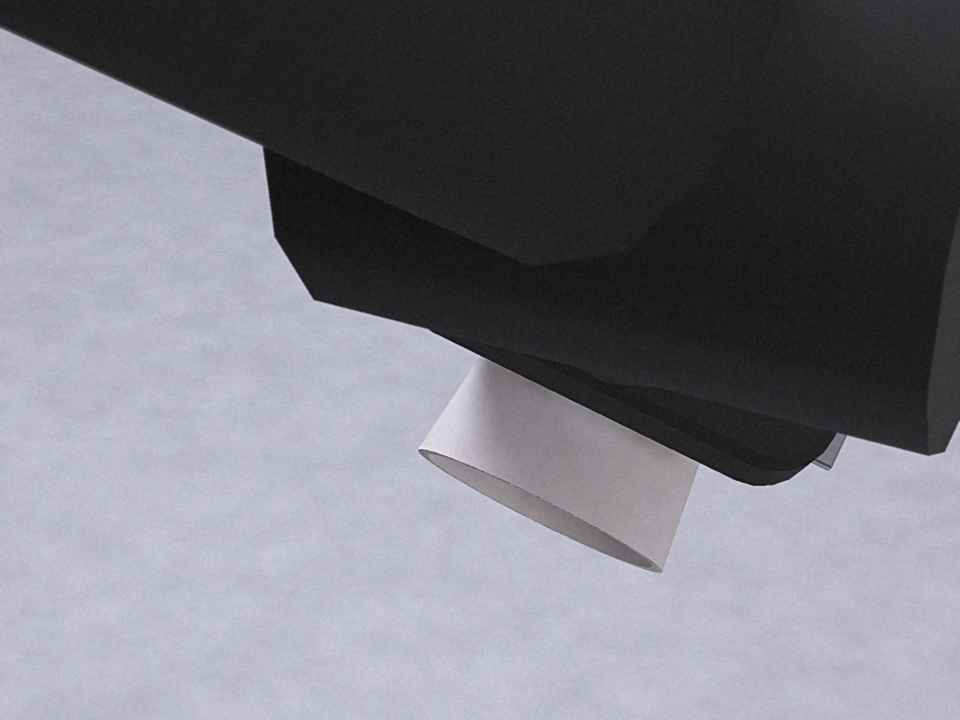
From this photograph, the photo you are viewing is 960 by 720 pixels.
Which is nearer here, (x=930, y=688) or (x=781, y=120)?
(x=781, y=120)

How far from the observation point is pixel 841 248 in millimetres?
238

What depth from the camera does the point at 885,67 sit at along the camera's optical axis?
0.765 feet

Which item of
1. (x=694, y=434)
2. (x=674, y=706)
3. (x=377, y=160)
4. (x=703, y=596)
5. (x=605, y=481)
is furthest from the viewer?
(x=703, y=596)

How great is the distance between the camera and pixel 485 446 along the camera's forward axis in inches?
18.87

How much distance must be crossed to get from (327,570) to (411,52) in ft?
5.338

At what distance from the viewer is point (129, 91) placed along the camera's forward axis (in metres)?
2.958

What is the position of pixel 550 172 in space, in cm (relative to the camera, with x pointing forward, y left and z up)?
(23.0, -0.9, 2.3)

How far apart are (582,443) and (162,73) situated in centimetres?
28.8

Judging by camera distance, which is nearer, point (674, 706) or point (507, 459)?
point (507, 459)

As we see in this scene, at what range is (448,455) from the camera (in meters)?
0.484

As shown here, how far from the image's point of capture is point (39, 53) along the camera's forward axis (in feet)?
10.151

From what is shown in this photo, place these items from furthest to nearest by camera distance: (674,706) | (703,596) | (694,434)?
(703,596), (674,706), (694,434)

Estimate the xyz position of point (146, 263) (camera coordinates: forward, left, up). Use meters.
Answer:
(2.397, 0.421, 0.122)

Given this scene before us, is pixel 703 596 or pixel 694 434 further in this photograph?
pixel 703 596

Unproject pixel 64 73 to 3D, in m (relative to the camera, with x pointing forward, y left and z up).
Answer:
(3.015, 0.660, 0.455)

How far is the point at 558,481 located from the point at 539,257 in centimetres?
21.9

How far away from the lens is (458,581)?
1802 mm

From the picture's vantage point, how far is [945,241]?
0.765 feet

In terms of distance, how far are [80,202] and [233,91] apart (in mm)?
2418

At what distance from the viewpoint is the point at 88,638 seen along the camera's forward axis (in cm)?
168.7

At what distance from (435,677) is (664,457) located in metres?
1.212

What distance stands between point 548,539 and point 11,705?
0.552 meters
